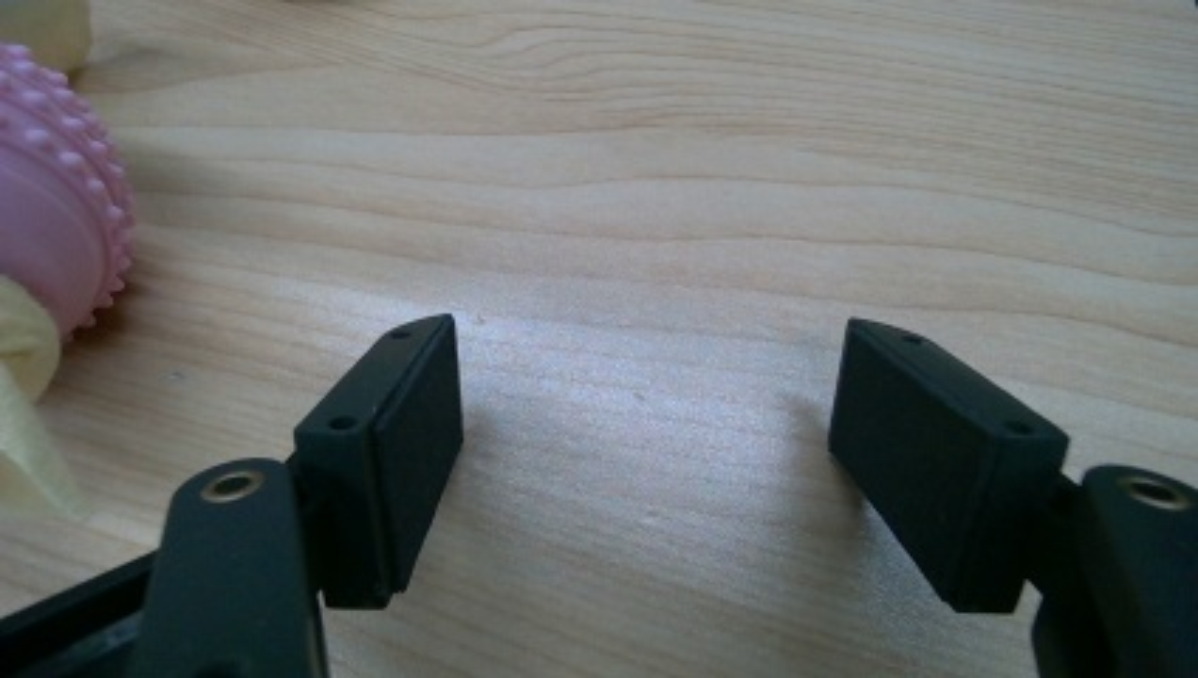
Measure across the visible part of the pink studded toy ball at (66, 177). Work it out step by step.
Physical size: about 4.1 cm
Opposite edges: (66, 80), (66, 334)
Size in the image = 334 - 80 = 254 px
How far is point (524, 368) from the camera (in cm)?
10.9
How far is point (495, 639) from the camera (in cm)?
8.8
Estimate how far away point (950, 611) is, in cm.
8.9
